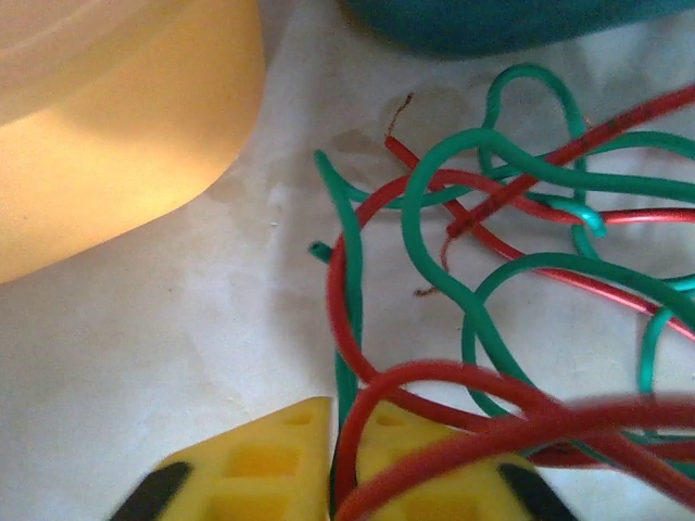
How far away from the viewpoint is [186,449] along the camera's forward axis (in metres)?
0.07

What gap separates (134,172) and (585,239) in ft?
0.34

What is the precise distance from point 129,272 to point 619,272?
116 millimetres

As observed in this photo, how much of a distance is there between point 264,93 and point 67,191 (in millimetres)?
65

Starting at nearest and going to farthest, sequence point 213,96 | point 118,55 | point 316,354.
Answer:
point 118,55 < point 213,96 < point 316,354

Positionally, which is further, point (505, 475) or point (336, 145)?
point (336, 145)

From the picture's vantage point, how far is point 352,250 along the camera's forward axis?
0.08m

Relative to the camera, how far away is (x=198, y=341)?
0.10 metres

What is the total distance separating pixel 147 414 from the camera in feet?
0.32

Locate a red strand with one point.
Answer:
(339,327)

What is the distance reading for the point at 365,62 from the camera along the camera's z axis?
0.404ft

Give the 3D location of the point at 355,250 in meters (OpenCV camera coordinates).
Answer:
(0.003, -0.003, 0.082)

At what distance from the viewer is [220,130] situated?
9.1 cm

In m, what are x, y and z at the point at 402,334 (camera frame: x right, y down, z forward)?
(0.015, 0.017, 0.103)

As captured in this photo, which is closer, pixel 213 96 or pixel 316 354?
pixel 213 96

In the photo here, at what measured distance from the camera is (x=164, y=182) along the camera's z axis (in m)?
0.09

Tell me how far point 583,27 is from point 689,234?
6.1 cm

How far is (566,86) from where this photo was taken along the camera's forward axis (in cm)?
12.1
